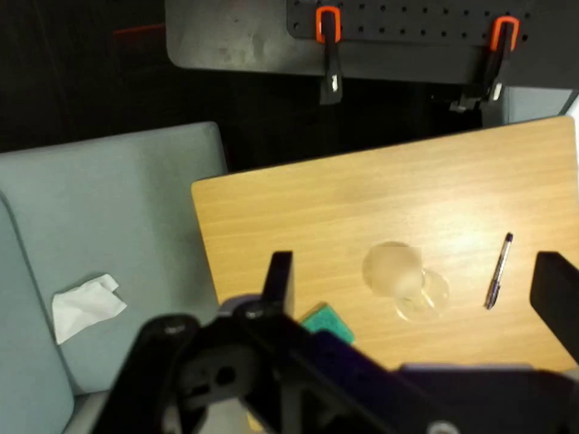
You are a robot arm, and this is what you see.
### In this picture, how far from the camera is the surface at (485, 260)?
29.8 in.

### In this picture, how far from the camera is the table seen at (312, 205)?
29.0 in.

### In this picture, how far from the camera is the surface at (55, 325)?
41.5 in.

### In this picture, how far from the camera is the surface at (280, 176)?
28.5 in.

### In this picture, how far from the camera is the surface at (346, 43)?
20.2 in.

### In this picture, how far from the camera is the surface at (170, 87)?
54.1 in.

